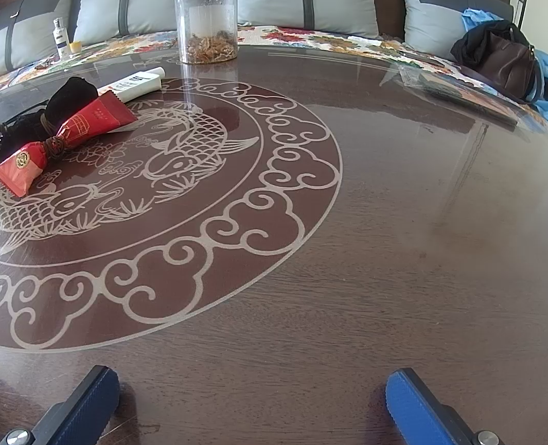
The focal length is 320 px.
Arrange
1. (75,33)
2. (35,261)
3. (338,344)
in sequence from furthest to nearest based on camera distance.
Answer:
1. (75,33)
2. (35,261)
3. (338,344)

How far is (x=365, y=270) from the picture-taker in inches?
5.79

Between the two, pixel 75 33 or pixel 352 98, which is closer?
pixel 352 98

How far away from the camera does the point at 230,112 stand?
26.3 cm

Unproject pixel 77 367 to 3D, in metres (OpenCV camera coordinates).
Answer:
(-0.081, 0.056, 0.102)

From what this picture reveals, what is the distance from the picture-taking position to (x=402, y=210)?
0.18m

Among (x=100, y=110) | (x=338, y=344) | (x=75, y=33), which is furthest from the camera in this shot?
(x=75, y=33)

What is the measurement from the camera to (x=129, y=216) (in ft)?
0.55

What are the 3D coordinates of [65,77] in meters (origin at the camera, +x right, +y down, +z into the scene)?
(-0.342, -0.269, 0.417)

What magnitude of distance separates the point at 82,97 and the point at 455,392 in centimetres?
32.8

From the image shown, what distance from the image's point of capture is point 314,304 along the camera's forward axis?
0.433 ft

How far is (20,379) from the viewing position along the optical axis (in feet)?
0.30

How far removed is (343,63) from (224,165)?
0.33 m

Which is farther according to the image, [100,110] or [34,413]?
[100,110]

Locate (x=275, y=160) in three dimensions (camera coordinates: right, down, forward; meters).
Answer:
(0.001, -0.042, 0.210)

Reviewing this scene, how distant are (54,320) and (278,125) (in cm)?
20.8

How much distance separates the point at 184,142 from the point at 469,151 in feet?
0.84

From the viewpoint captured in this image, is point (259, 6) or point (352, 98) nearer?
point (352, 98)

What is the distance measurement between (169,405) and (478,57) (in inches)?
51.31

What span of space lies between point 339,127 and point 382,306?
0.552 ft

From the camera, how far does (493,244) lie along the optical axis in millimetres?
170

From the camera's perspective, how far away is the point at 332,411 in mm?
99

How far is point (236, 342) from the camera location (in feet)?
0.38
